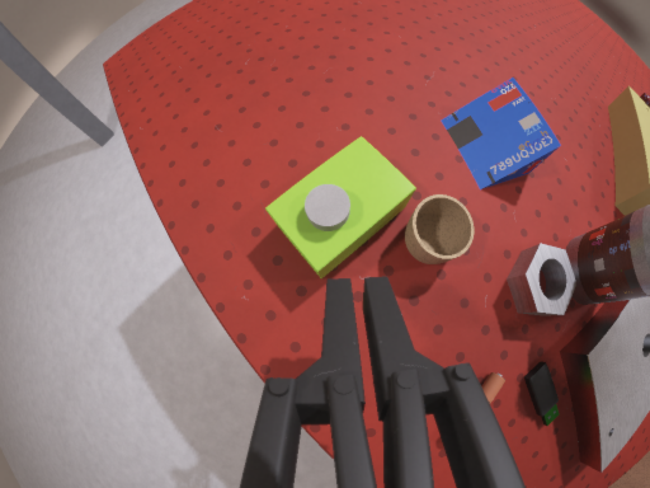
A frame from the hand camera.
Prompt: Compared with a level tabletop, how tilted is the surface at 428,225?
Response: 0°

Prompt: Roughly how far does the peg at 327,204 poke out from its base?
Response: 8mm

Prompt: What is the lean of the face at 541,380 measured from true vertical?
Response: 89°

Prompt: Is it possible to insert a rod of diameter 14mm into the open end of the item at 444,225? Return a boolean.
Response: true

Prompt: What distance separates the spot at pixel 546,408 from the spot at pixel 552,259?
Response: 94mm

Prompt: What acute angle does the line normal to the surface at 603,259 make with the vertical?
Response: 90°

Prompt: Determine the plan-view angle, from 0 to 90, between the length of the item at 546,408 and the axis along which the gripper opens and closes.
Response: 64°

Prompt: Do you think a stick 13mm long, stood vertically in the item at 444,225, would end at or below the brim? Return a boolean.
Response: true

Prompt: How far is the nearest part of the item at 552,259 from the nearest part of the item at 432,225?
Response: 39mm

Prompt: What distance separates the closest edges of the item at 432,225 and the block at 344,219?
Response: 6mm

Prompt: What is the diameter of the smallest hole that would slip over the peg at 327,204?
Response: 20mm

